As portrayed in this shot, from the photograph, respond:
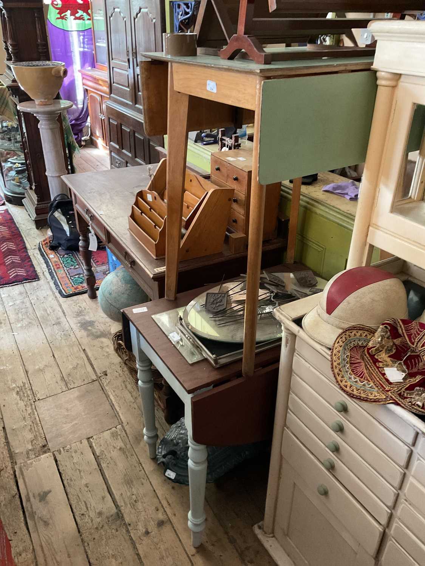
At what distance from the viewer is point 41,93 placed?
3.94 meters

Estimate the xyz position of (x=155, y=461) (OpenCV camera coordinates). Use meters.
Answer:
(-0.27, 0.83, 2.15)

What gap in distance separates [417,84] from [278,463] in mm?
1219

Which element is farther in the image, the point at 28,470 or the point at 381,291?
the point at 28,470

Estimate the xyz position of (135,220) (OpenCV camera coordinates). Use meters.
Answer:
(-0.36, -0.30, 2.19)

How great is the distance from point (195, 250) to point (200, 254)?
4 cm

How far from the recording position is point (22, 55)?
4133mm

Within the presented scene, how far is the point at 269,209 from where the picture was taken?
203 cm

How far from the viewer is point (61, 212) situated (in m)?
4.04

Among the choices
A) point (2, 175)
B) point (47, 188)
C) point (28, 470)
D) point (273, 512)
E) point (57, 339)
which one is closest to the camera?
point (273, 512)

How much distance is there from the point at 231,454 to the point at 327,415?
855 millimetres

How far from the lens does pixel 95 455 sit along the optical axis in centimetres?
218

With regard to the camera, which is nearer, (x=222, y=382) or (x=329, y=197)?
(x=222, y=382)

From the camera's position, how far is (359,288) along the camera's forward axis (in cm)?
117

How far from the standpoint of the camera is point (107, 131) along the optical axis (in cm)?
671

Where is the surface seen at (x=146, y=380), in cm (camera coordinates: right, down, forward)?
(-27, 41, 194)

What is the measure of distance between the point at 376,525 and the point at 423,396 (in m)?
0.43

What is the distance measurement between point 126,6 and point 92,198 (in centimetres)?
180

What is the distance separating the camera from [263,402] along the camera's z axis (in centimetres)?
159

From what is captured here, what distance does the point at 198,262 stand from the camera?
200cm

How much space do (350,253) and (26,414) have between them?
6.19 feet

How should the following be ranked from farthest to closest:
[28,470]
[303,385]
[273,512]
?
[28,470] > [273,512] > [303,385]

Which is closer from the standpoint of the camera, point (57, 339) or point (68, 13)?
point (57, 339)
